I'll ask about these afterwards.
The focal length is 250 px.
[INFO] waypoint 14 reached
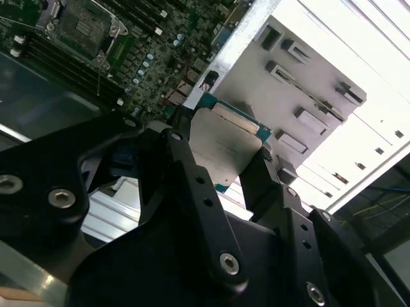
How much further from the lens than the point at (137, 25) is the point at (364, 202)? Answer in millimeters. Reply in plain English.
The extra depth of the point at (364, 202) over the point at (137, 25) is 1122 mm.

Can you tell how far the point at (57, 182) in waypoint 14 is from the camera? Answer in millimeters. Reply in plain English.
The distance between the lens and the point at (57, 182) in waypoint 14 is 66 mm.

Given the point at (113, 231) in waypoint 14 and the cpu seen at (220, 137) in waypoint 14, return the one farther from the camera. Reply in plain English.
Of the point at (113, 231) in waypoint 14 and the cpu seen at (220, 137) in waypoint 14, the more remote from the camera is the point at (113, 231) in waypoint 14.

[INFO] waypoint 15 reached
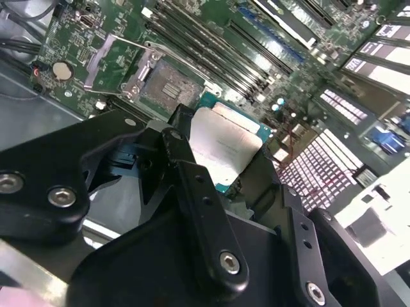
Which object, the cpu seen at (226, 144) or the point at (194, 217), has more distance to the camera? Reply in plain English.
When the cpu seen at (226, 144) and the point at (194, 217) are compared by camera distance, the farther is the cpu seen at (226, 144).

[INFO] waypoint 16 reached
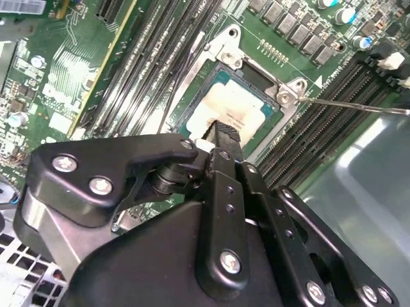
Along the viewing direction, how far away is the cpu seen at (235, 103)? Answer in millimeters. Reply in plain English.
The depth of the cpu seen at (235, 103) is 168 mm.

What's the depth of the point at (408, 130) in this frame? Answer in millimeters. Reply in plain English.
Measured from the camera, the point at (408, 130) is 163 mm away.

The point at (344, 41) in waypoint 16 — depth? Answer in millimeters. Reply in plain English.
Seen from the camera, the point at (344, 41) in waypoint 16 lies at a depth of 159 mm.

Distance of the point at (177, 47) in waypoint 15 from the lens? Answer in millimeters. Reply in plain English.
The distance from the camera to the point at (177, 47) in waypoint 15 is 279 mm.

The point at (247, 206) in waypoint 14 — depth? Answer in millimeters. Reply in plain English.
The camera depth at the point at (247, 206) in waypoint 14 is 138 mm.

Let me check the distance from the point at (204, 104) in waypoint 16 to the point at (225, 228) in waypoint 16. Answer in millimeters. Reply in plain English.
In the real scene, the point at (204, 104) in waypoint 16 and the point at (225, 228) in waypoint 16 are separated by 107 mm, point to point.

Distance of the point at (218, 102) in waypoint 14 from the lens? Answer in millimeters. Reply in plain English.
The point at (218, 102) in waypoint 14 lies at roughly 137 mm from the camera.

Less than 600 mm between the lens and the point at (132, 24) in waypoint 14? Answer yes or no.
yes

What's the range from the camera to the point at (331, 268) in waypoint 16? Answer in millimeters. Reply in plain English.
The camera sees the point at (331, 268) in waypoint 16 at a depth of 98 mm.

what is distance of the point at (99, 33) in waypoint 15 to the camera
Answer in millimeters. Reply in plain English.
From where the picture was taken, the point at (99, 33) in waypoint 15 is about 273 mm away.

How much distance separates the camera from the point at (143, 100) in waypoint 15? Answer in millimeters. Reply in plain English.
Looking through the camera, the point at (143, 100) in waypoint 15 is about 308 mm away.

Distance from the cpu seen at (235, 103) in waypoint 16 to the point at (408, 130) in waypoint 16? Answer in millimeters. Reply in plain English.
The point at (408, 130) in waypoint 16 and the cpu seen at (235, 103) in waypoint 16 are 114 mm apart.

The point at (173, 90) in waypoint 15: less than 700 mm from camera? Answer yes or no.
yes

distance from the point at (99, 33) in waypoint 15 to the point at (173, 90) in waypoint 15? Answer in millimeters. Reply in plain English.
In the real scene, the point at (99, 33) in waypoint 15 and the point at (173, 90) in waypoint 15 are separated by 98 mm, point to point.

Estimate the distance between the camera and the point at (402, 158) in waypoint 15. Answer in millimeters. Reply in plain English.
The image puts the point at (402, 158) in waypoint 15 at a depth of 178 mm.

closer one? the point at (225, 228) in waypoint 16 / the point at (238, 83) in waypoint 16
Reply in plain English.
In the depth comparison of the point at (225, 228) in waypoint 16 and the point at (238, 83) in waypoint 16, the closer one is the point at (225, 228) in waypoint 16.

